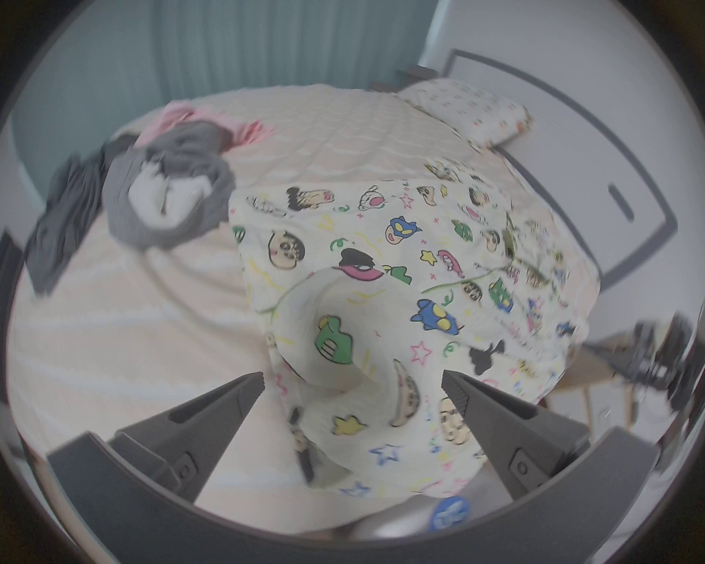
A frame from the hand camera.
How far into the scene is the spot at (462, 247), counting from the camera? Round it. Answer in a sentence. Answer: The spot at (462, 247) sits 25 cm from the camera.
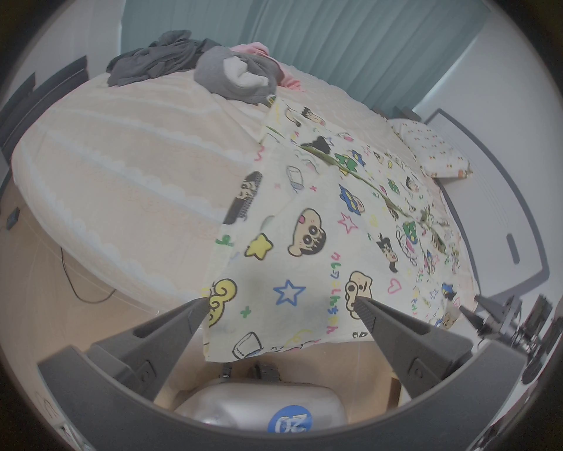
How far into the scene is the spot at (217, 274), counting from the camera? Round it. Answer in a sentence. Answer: The spot at (217, 274) sits 11 cm from the camera.
